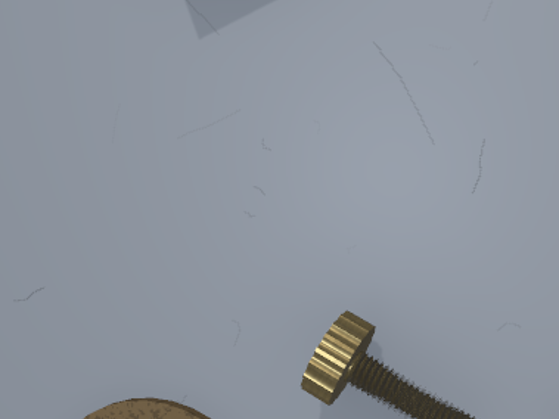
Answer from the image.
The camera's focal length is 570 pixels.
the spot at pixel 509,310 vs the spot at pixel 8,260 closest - the spot at pixel 509,310
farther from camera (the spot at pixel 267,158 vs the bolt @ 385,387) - the spot at pixel 267,158
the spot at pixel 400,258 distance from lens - 18.6 cm
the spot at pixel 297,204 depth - 20.2 cm
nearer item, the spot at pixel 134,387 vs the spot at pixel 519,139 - the spot at pixel 519,139
